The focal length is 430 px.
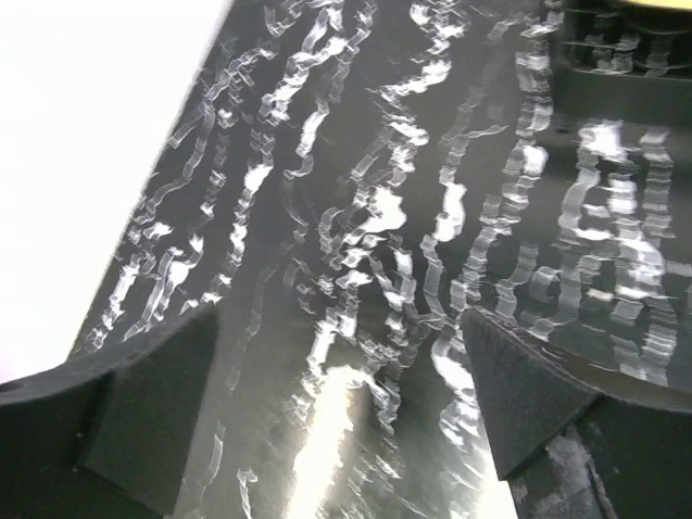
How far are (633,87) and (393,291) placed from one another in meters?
0.221

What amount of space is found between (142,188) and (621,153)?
0.423 metres

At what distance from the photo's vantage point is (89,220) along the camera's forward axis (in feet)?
1.322

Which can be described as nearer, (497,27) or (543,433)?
(543,433)

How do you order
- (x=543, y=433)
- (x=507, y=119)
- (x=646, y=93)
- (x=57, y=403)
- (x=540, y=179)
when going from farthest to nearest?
(x=507, y=119) → (x=540, y=179) → (x=646, y=93) → (x=543, y=433) → (x=57, y=403)

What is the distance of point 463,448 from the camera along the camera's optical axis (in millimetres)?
285

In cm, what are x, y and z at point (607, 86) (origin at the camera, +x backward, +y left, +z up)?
(-29.5, -18.4, 12.2)

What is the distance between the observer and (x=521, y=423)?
4.06 inches

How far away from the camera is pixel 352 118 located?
0.393m

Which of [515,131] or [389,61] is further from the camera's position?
[389,61]

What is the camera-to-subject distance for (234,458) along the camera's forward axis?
30.7cm

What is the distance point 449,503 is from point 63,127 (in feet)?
1.450

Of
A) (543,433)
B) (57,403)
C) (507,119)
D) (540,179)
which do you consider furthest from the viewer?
(507,119)

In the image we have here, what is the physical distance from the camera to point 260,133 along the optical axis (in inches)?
15.93

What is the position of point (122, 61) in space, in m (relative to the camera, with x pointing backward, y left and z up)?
(-0.424, 0.225, 0.200)

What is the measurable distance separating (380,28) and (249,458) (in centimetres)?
41.0

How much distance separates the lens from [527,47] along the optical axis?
0.389m

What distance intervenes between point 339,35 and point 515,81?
0.181 meters

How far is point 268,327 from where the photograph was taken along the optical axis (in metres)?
0.337

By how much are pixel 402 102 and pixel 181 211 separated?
0.226 meters

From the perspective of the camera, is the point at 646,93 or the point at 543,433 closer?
the point at 543,433

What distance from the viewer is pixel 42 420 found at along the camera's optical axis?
0.198 feet

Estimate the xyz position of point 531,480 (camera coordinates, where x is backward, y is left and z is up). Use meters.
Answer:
(-0.097, -0.043, -0.052)
